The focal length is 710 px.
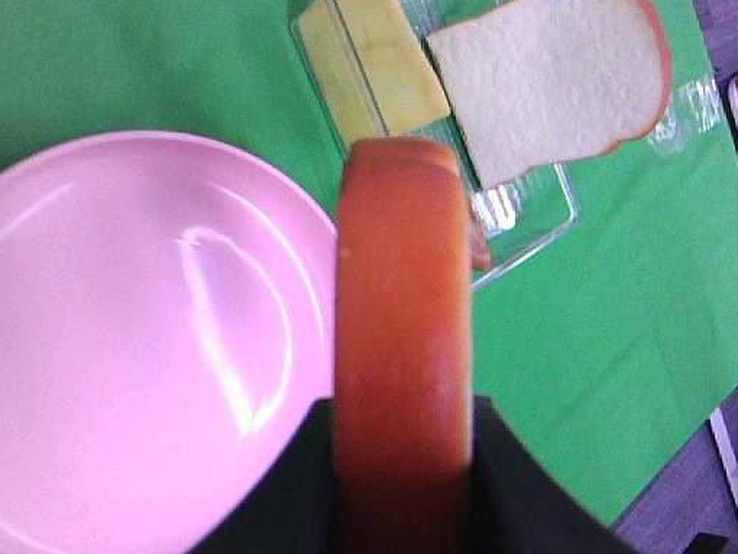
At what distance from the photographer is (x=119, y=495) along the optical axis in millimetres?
313

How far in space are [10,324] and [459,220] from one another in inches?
9.96

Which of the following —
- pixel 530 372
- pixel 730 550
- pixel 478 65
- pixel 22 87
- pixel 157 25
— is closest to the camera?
pixel 22 87

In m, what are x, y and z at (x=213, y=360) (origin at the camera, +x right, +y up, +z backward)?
(-0.072, -0.039, -0.336)

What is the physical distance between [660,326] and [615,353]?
6.7 centimetres

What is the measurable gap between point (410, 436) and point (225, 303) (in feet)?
0.874

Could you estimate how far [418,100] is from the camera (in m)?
0.348

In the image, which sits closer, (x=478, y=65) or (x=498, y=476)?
(x=498, y=476)

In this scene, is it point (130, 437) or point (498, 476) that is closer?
point (498, 476)

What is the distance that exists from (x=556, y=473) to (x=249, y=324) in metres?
0.260

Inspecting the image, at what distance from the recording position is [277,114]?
0.388 metres

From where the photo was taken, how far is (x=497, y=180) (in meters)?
0.457

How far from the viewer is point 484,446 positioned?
9.8cm

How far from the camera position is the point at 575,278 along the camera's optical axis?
524mm

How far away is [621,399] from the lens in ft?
1.785

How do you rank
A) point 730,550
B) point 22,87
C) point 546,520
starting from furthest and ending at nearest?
point 730,550
point 22,87
point 546,520

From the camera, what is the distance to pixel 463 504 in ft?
0.303

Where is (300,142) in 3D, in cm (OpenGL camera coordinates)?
(-3.8, 7.4, -39.5)

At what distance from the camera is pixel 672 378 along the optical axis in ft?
1.925

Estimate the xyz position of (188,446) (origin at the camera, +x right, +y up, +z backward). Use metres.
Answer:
(-0.081, -0.076, -0.329)

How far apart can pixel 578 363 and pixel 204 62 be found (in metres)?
0.329

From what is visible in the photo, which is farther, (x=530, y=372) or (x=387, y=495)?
(x=530, y=372)

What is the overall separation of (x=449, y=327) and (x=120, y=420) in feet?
0.841
